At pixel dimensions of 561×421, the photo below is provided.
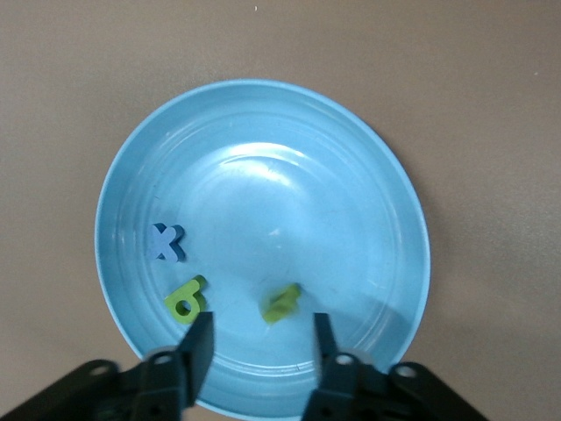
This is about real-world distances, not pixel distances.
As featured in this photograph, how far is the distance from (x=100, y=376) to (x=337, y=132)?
148mm

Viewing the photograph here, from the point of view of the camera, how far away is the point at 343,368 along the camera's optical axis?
0.363 feet

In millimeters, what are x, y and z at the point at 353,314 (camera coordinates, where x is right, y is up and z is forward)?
(41, -59, 200)

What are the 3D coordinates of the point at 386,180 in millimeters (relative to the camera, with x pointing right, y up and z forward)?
(53, 18, 176)

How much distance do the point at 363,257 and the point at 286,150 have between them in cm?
7.6

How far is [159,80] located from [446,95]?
6.87 inches

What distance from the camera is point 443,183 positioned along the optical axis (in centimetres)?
18.8

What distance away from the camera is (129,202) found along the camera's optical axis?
21.7cm

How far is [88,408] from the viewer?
98 mm

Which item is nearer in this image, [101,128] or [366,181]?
[366,181]

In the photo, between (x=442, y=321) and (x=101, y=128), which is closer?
(x=442, y=321)

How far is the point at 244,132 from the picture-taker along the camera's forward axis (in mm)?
200

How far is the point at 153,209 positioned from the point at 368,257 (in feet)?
0.456

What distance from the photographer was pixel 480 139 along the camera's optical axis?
180 mm

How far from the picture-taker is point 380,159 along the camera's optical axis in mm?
172

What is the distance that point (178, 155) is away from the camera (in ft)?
0.691

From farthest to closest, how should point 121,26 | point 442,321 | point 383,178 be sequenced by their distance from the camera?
point 121,26 → point 442,321 → point 383,178

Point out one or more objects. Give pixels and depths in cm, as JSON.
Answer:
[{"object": "green letter", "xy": [186, 301], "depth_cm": 22.7}, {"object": "blue letter", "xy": [164, 241], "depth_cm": 22.2}]
